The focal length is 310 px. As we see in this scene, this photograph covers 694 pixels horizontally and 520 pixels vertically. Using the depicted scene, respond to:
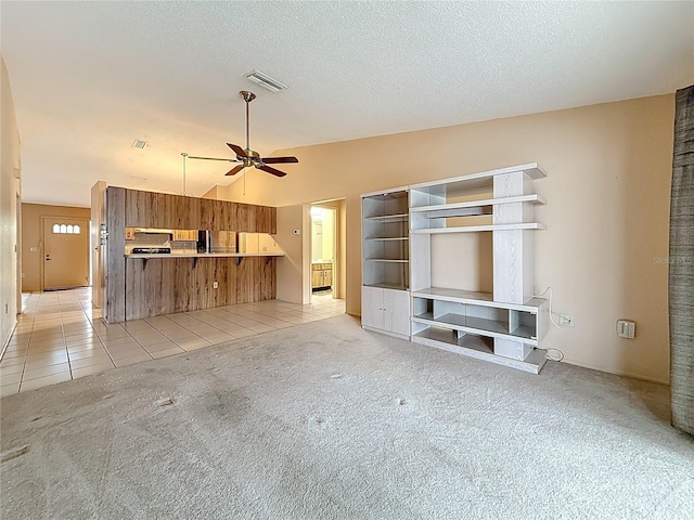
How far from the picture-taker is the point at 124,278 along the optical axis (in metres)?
4.89

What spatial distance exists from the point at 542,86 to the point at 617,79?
501 mm

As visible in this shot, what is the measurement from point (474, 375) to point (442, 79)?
2.62 meters

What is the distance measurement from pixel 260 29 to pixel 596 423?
3563 millimetres

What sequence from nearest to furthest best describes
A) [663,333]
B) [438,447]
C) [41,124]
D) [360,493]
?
1. [360,493]
2. [438,447]
3. [663,333]
4. [41,124]

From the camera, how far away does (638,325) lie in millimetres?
2736

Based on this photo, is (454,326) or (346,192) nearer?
(454,326)

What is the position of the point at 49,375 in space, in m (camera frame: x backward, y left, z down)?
(-2.75, 2.62, 1.02)

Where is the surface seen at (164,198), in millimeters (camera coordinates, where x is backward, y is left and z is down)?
(-5293, 3099, -1039)

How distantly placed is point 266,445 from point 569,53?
3232mm

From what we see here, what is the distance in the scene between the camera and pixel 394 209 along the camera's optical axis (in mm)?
4480

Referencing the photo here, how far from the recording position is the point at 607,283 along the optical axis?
287cm

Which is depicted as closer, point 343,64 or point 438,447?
point 438,447

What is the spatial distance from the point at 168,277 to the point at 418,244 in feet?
14.1

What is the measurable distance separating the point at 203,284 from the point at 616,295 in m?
5.95

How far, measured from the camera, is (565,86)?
2.59 metres

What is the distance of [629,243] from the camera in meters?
2.75

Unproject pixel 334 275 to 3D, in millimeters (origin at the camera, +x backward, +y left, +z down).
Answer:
(-7316, 292, 369)

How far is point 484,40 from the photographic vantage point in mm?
2156

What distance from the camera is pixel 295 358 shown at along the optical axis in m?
3.20

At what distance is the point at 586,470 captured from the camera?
1.58m

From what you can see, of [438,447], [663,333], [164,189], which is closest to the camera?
[438,447]

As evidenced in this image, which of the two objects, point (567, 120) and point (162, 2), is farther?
point (567, 120)
